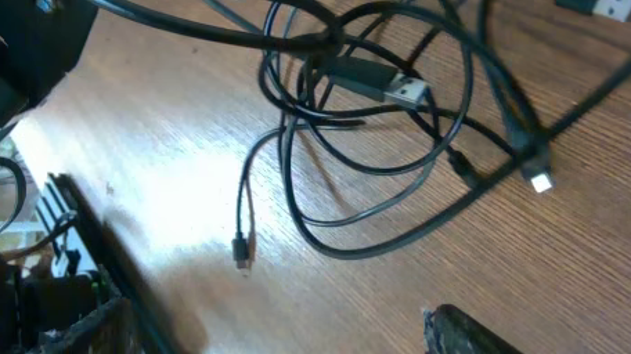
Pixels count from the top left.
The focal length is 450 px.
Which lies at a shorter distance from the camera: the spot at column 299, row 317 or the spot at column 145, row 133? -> The spot at column 299, row 317
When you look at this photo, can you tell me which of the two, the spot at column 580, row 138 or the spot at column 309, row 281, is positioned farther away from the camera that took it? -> The spot at column 309, row 281
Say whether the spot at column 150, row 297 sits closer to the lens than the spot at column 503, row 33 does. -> Nope
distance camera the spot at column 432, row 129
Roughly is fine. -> 25 cm
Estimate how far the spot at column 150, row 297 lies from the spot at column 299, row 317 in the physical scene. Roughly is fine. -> 18 cm
